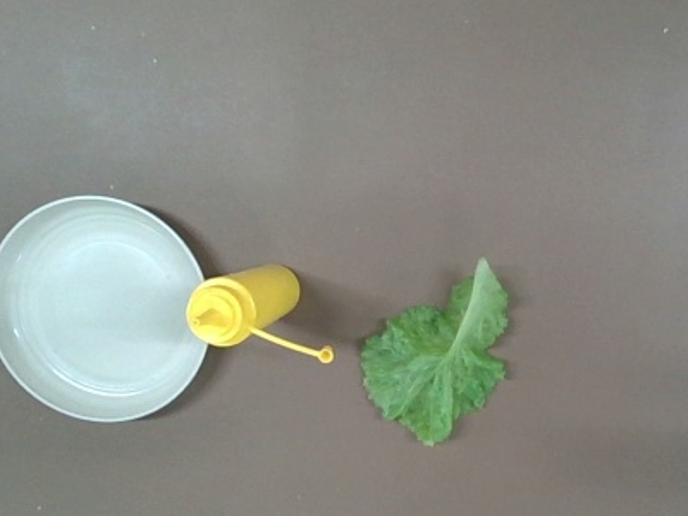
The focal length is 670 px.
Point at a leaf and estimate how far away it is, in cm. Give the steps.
Pixel: (432, 372)
Edge pixels: (377, 405), (507, 320)
Span in the image = sqrt((507 - 377)^2 + (405 - 320)^2) = 155 px
Physical span: about 13.9 cm
Depth = focal length * physical span / span in the image = 670 * 13.9 / 155 = 60.1 cm
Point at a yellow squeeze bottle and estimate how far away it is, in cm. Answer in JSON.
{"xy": [229, 308], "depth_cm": 43.9}
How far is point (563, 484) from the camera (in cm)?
61.1
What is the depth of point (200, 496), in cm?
62.0
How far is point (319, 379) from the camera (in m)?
0.603
